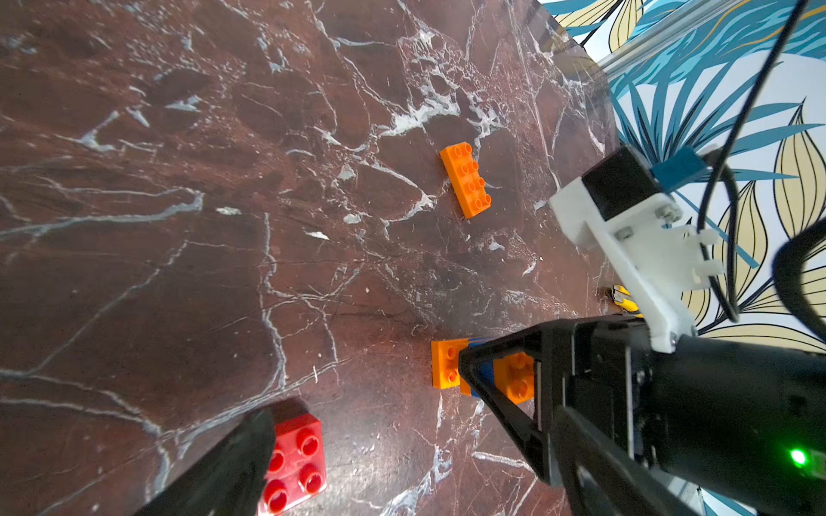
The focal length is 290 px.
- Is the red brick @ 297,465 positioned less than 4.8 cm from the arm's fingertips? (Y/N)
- N
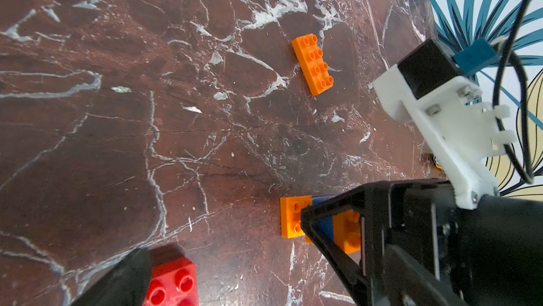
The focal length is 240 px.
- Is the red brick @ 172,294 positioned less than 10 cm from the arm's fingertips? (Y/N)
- Y
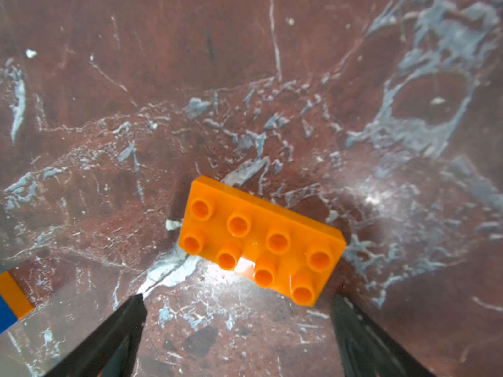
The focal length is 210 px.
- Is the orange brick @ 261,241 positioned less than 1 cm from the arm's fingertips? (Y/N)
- N
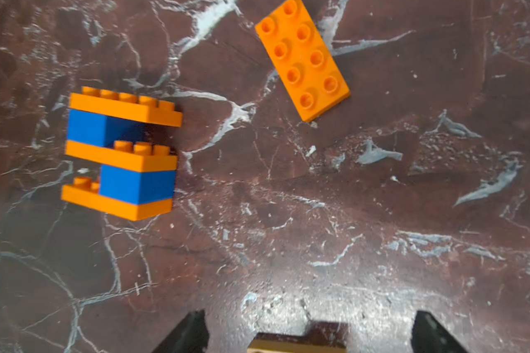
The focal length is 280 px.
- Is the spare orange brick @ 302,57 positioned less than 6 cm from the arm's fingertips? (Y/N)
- N
